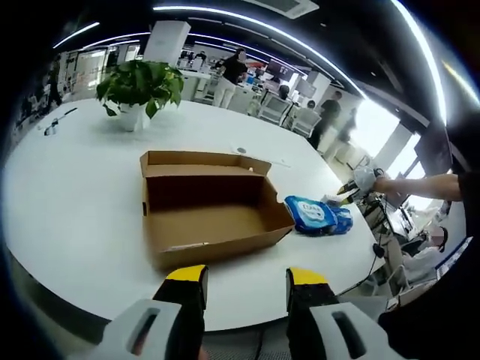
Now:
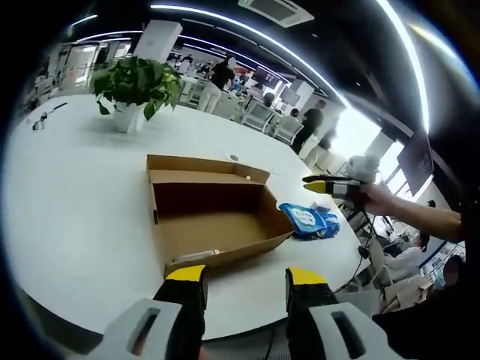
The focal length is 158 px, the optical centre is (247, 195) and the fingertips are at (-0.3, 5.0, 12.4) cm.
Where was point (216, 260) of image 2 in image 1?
[205, 252]
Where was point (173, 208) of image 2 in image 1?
[168, 201]
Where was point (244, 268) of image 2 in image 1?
[241, 262]
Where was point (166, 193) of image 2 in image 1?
[160, 187]
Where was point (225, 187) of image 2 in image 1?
[223, 179]
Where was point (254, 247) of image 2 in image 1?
[250, 240]
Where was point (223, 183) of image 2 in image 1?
[221, 175]
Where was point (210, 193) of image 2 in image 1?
[205, 186]
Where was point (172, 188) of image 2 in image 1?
[166, 181]
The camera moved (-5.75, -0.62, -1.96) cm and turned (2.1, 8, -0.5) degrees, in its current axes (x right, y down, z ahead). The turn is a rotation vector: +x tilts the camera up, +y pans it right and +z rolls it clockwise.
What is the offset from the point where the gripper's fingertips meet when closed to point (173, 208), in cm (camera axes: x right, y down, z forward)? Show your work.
Same point in image 1: (168, 201)
Lens distortion: small
Without the rotation = (168, 201) rotated by (-2.1, -8, 0.5) degrees = (138, 207)
Parallax in x = 138 - 173 = -35 px
Pixels from centre = 138 - 247 = -109 px
Depth = (focal length * move right - pixels from centre * move ahead) / parallax = (158 * (-5.75) - (-109) * (-1.96)) / (-35) = (-908.5 - 213.64) / (-35) = -1122.14 / (-35) = 32.1 cm
Right of the camera: about -16.3 cm
Down from the camera: about 2.8 cm
From the fingertips = (right, down, depth) - fingertips = (-16.3, 2.8, 32.1) - (-0.3, 5.0, 12.4) = (-16.0, -2.2, 19.7) cm
Between the fingers? no
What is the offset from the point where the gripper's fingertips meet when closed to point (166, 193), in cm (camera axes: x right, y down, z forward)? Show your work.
Same point in image 1: (160, 187)
Lens distortion: too large to triangulate
Estimated depth: about 28.6 cm
Right of the camera: about -16.0 cm
Down from the camera: about -0.3 cm
From the fingertips = (right, down, depth) - fingertips = (-16.0, -0.3, 28.6) - (-0.3, 5.0, 12.4) = (-15.7, -5.3, 16.2) cm
Between the fingers? no
